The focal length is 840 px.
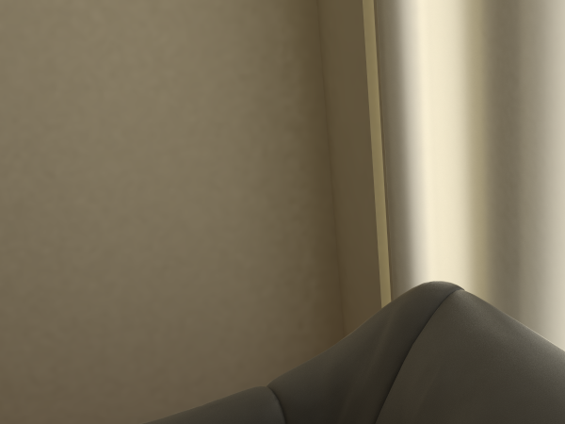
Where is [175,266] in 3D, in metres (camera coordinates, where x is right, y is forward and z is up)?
(-0.32, 2.54, -0.16)

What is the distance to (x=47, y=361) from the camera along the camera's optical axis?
2.51 m

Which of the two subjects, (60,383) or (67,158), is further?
(60,383)

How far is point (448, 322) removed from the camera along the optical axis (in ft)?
4.38

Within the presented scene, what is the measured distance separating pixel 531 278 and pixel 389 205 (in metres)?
0.64

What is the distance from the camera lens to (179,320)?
260 centimetres

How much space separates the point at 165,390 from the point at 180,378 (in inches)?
2.4

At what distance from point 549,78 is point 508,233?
1.12ft

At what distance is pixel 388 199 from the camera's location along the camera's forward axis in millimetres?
2129

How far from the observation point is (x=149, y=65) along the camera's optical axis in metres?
2.33

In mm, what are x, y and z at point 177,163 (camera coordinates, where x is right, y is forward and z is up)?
(-307, 2438, 142)

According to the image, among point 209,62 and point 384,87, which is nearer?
point 384,87

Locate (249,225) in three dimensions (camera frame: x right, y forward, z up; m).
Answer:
(-0.10, 2.57, -0.04)

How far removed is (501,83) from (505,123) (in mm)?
74

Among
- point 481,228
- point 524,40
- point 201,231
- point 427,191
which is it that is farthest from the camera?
point 201,231

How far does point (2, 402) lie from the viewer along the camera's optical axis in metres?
2.50

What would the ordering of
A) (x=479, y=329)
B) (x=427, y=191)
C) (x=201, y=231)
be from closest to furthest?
(x=479, y=329), (x=427, y=191), (x=201, y=231)

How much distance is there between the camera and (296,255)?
265 centimetres

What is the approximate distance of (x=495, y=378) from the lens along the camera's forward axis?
3.75 feet

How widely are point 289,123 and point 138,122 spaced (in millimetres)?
451

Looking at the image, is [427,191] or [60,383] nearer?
[427,191]

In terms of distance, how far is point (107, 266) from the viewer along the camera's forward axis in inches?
97.3

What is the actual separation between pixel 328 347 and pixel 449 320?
1.48 m
